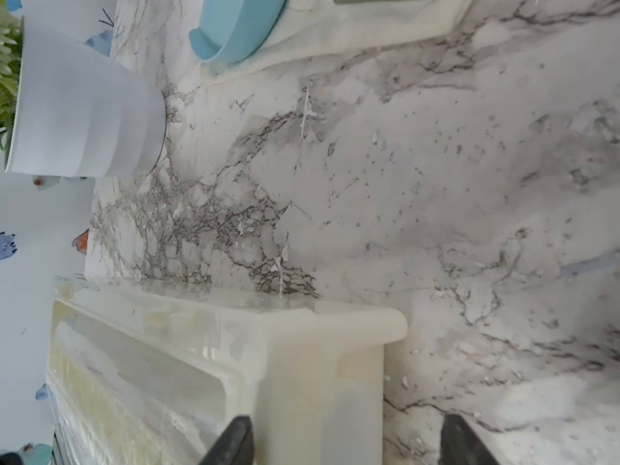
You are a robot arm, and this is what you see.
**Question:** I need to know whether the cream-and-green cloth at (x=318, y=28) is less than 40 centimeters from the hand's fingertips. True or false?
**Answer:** True

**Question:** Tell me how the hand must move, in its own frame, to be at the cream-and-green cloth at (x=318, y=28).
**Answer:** 1.2 centimeters left, 9.4 centimeters up, 15.6 centimeters forward

